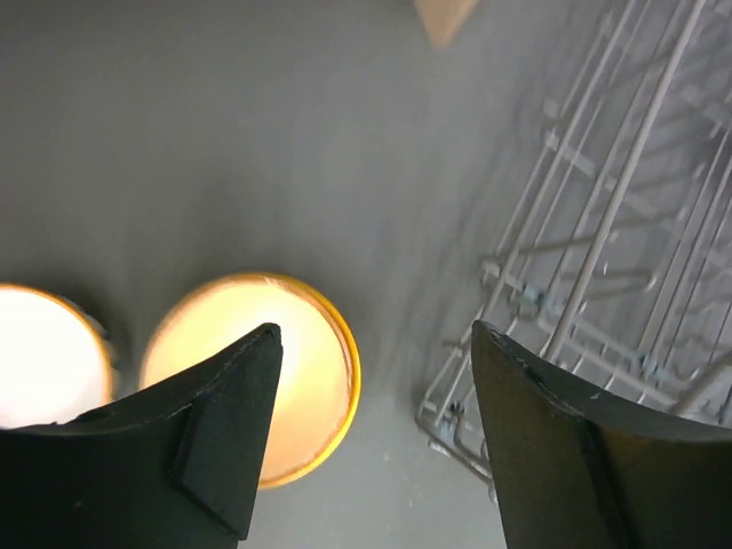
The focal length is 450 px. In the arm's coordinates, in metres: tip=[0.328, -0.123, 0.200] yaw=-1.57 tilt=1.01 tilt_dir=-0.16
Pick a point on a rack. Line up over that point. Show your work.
Rack: pixel (606, 277)
Going straight down, the gripper lands at: (329, 331)
Gap right in the image ≈ 0.247 m
Gap up in the image ≈ 0.045 m
Image right, in the arm's axes = (cos(yaw), sin(yaw)) = (cos(-1.57), sin(-1.57)) = (0.001, -1.000)
Image up, in the arm's axes = (-sin(yaw), cos(yaw)) = (1.000, 0.001)
Move = gap right × image right + gap up × image up = 0.247 × (0.001, -1.000) + 0.045 × (1.000, 0.001) = (0.045, -0.247) m
New position = tip + move = (0.328, -0.123) + (0.045, -0.247) = (0.373, -0.370) m
Distance to move = √(0.045² + (-0.247)²) = 0.251 m
Lined up already (within 0.02 m)? 0.251 ≥ 0.02, so no
